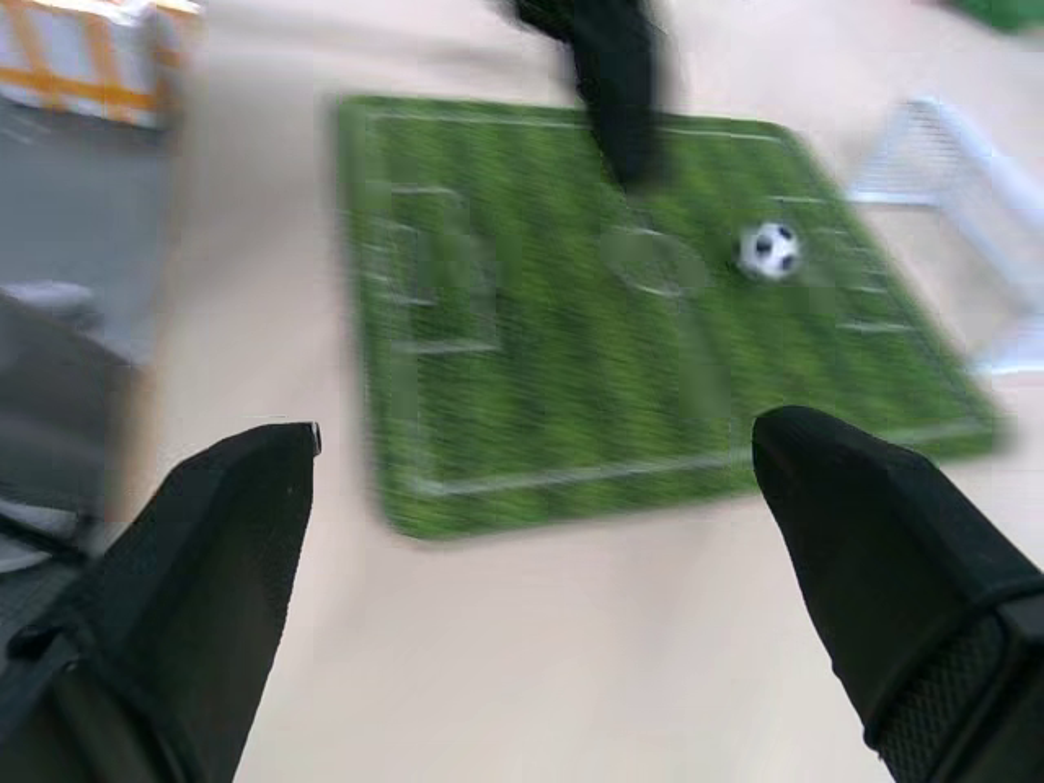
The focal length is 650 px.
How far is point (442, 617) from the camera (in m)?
0.16
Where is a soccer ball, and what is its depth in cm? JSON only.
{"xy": [767, 248], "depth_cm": 25.1}
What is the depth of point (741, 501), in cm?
19.8
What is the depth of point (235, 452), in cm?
8.0
